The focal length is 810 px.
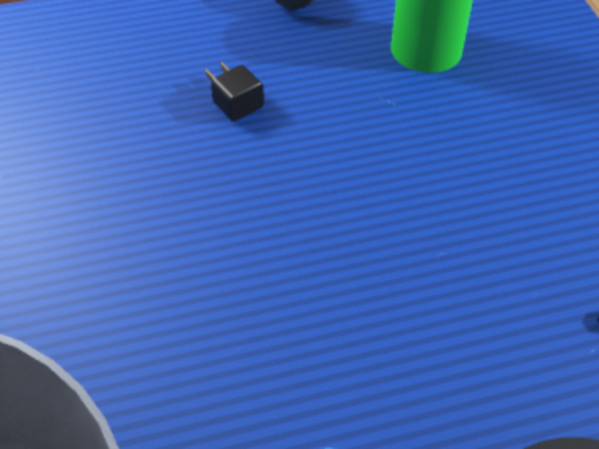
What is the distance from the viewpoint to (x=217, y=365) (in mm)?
456

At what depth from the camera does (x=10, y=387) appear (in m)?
0.372

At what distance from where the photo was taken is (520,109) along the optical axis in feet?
1.893

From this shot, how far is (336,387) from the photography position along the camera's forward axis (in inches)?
17.64

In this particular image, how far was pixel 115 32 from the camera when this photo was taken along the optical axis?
0.628 metres

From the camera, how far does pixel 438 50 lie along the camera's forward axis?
58.3 centimetres

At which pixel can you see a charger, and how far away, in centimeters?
[236, 91], 55.2 centimeters

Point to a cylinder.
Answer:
(434,3)

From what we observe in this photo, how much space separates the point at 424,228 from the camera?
1.683ft

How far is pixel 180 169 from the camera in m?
0.543
